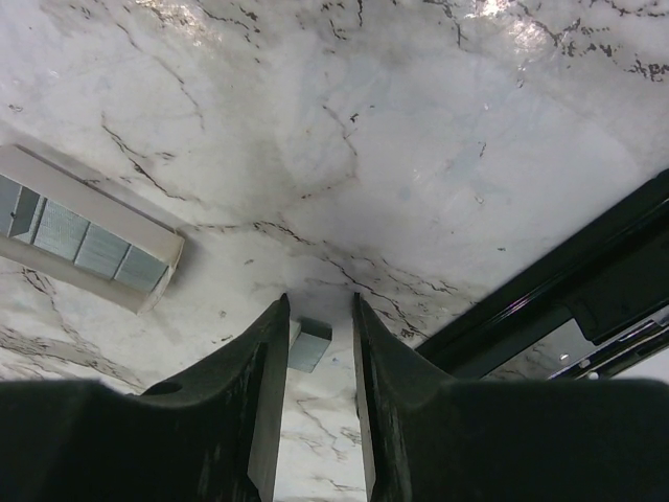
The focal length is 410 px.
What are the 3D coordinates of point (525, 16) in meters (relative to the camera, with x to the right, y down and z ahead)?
(0.042, -0.053, 0.091)

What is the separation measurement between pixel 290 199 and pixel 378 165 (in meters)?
0.028

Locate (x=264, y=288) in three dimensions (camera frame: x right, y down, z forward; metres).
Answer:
(-0.026, 0.012, 0.146)

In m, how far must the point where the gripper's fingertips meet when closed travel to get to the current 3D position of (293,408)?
0.072

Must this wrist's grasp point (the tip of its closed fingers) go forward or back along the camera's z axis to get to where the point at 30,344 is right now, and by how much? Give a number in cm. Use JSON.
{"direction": "forward", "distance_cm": 2.2}

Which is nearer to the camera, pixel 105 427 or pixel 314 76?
pixel 105 427

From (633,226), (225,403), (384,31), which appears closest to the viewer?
(225,403)

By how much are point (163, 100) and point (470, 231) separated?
9.5 centimetres

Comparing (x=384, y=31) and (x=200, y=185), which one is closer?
(x=384, y=31)

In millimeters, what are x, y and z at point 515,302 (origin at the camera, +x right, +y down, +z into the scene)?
(60, 17, 138)

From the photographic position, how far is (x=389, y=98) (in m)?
0.104

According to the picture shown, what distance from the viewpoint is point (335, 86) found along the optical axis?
102 mm

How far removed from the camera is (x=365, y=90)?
0.336ft

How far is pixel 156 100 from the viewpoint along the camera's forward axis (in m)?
0.106

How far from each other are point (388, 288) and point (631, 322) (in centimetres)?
7.1

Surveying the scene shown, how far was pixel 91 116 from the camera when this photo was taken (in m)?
0.109

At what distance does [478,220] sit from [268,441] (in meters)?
0.086

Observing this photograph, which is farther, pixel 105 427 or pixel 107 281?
pixel 107 281

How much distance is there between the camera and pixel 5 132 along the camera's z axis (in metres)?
0.112

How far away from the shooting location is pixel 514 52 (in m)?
0.096

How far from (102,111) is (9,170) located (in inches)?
1.19

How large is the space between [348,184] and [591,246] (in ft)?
0.247

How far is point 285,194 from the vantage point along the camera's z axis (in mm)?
122

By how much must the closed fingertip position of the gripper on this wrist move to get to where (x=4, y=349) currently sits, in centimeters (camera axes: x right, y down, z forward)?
(-13.7, 2.2, 2.5)

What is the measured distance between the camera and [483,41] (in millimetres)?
95

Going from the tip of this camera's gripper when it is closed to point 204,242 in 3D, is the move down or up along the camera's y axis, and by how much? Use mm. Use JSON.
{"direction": "up", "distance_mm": 23}

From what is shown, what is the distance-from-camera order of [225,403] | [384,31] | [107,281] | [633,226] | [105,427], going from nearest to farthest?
[105,427] → [225,403] → [384,31] → [633,226] → [107,281]
